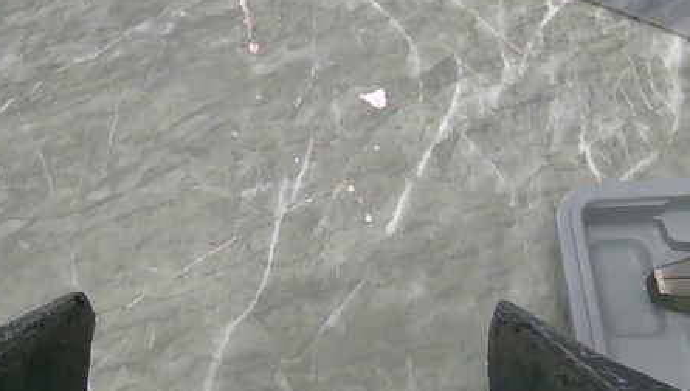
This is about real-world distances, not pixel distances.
1. How far apart, point to point, are pixel (x=430, y=205) and pixel (x=602, y=8)?
13.4 centimeters
2. I need to know if pixel (x=362, y=334) is closer than 10 centimeters to the camera.
nope
3. Pixel (x=602, y=8) is how far from the camera?
31.5 centimeters
